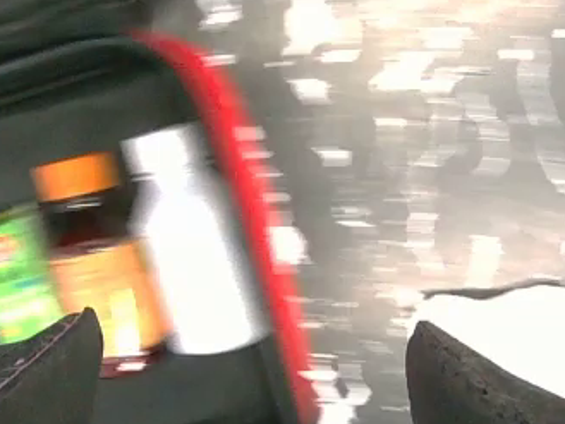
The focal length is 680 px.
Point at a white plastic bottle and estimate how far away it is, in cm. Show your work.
Pixel: (188, 232)
Opposite edges: (153, 132), (228, 351)
Size in the image = sqrt((228 - 153)^2 + (351 - 132)^2) = 231 px
Real size ≈ 10.0 cm
Distance from the camera = focal length * real size / size in the image = 680 * 10.0 / 231 = 29.4 cm
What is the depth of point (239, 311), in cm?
29.7
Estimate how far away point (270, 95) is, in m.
0.321
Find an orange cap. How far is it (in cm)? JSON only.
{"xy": [60, 181], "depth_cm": 29.3}
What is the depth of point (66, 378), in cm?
12.3
